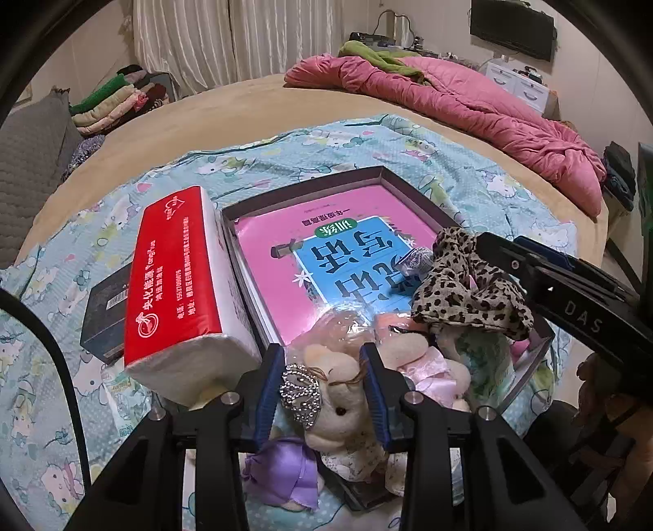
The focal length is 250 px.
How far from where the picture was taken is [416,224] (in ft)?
0.93

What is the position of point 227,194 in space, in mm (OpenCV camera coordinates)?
(-146, -139, 342)

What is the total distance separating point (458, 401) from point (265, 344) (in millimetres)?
135

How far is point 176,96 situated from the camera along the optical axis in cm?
158.9

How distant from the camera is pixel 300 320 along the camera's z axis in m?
0.21

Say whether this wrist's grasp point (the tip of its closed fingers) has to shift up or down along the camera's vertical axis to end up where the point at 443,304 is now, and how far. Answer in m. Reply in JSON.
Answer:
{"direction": "up", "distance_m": 0.023}

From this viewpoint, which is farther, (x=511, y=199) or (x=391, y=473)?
(x=511, y=199)

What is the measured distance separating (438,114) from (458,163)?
36.0cm

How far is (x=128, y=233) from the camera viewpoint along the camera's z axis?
306 millimetres

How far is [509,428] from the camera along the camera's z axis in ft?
0.17

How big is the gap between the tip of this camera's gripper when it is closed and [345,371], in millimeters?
19

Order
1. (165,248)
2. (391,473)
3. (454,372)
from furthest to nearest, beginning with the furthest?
(165,248), (454,372), (391,473)

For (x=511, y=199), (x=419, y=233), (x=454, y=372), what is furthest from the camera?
(x=511, y=199)

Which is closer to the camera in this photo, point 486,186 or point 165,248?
point 165,248

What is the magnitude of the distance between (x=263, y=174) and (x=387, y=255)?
0.25 meters

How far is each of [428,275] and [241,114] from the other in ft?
2.44

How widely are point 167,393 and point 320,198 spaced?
0.27 metres

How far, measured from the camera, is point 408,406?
0.230 ft

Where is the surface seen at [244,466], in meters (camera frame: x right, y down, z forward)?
(-0.049, 0.111, 0.119)

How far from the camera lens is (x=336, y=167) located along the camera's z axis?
1.214 feet

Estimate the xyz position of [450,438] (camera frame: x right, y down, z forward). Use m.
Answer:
(0.039, 0.048, 0.060)

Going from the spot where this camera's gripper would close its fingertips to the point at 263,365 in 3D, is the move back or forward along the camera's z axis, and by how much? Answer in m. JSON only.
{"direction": "back", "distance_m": 0.030}

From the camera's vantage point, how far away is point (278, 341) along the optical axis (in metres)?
0.20

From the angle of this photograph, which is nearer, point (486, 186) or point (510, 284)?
point (510, 284)

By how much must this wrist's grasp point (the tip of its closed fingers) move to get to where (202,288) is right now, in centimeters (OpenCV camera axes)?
(-7.0, -3.3, 0.2)

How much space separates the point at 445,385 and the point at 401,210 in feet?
0.78

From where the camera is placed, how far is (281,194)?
0.28 meters
